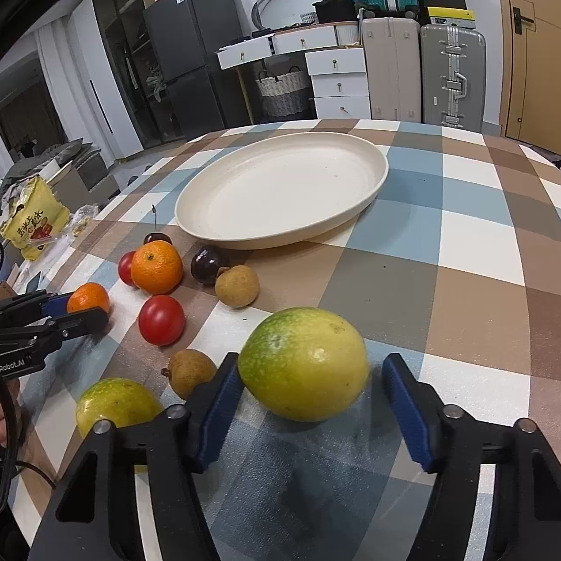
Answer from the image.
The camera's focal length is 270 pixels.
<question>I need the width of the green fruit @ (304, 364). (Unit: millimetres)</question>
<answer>56</answer>
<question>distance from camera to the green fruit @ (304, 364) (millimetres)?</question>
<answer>112</answer>
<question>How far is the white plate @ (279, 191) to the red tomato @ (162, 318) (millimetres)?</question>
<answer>209</answer>
